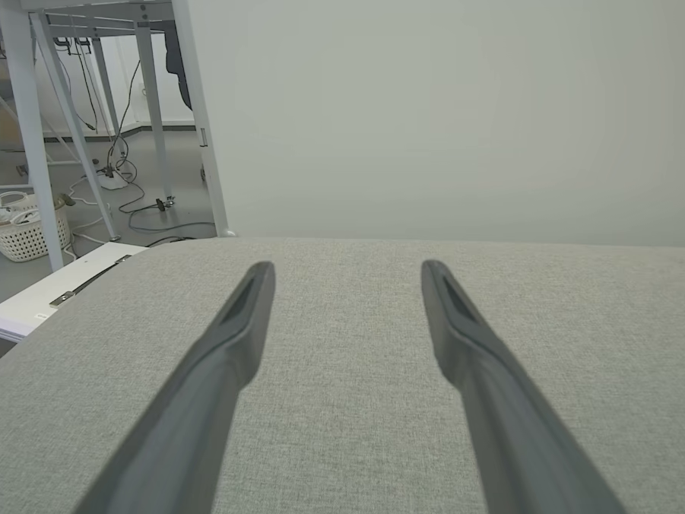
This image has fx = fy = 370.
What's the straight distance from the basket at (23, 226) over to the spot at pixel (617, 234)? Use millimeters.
1649 mm
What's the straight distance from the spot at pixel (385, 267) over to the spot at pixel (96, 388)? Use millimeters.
289 mm
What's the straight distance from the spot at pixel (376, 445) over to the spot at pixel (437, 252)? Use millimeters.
266 mm
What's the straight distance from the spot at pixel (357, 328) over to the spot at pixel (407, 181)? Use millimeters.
421 mm
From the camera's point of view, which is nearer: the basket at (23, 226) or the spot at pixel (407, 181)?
the spot at pixel (407, 181)
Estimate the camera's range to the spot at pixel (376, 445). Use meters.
0.235 m
